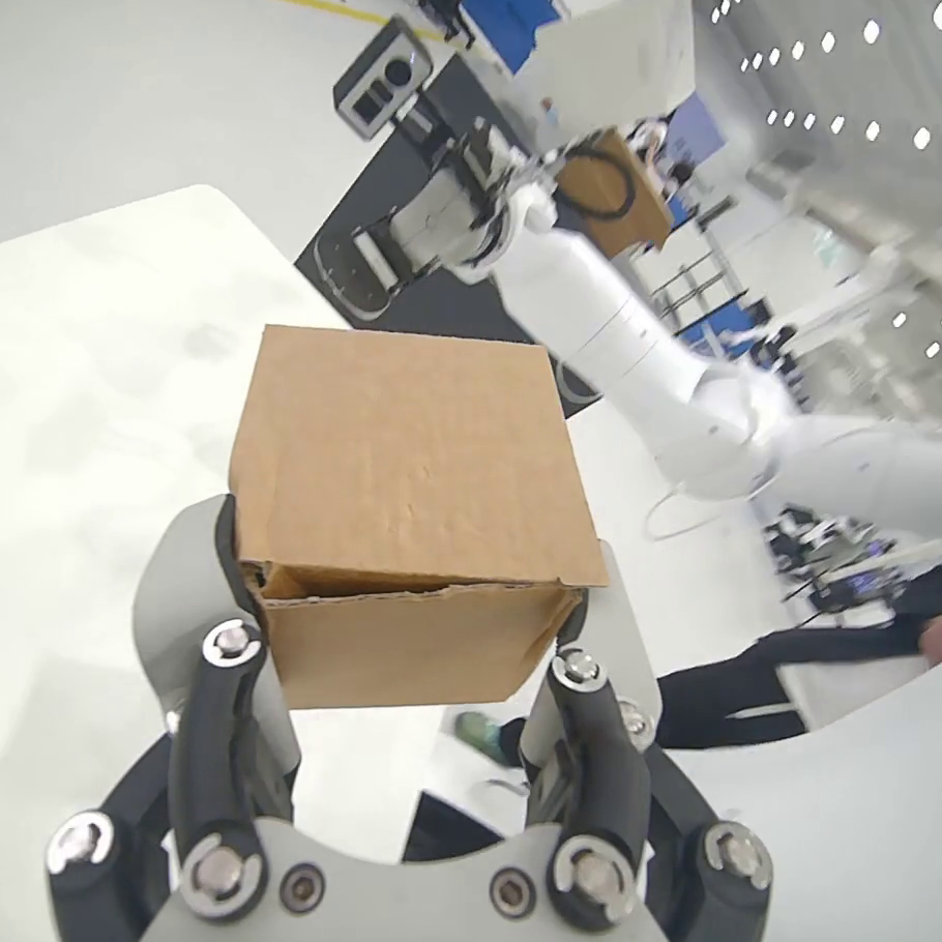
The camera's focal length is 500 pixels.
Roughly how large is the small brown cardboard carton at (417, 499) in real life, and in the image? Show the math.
Actual span ~ 10.5 cm
Edges: (413, 336), (422, 703)
Apparent span = sqrt((422 - 413)**2 + (703 - 336)**2) = 367 px
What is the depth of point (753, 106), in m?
5.78
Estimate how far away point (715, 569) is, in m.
4.28
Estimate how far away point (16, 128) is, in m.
1.19
